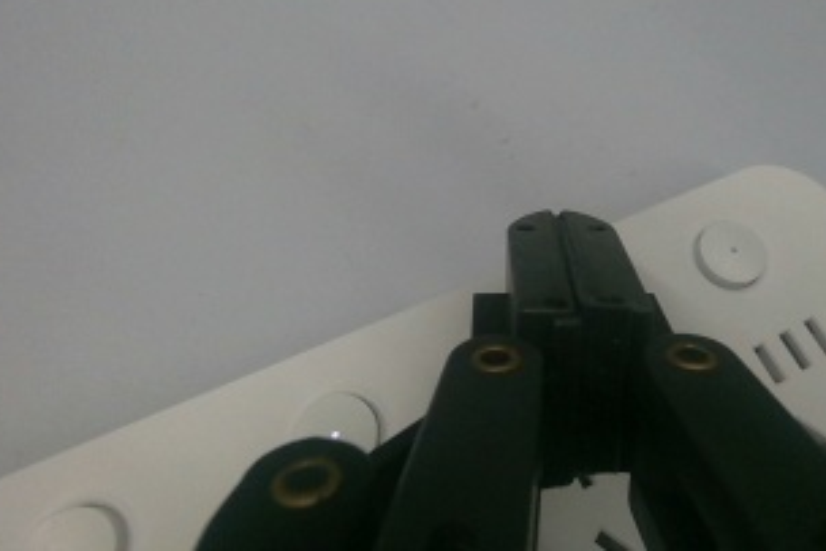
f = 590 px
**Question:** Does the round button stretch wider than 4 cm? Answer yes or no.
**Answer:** no

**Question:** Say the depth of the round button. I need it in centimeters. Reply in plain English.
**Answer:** Its depth is about 12.0 cm.

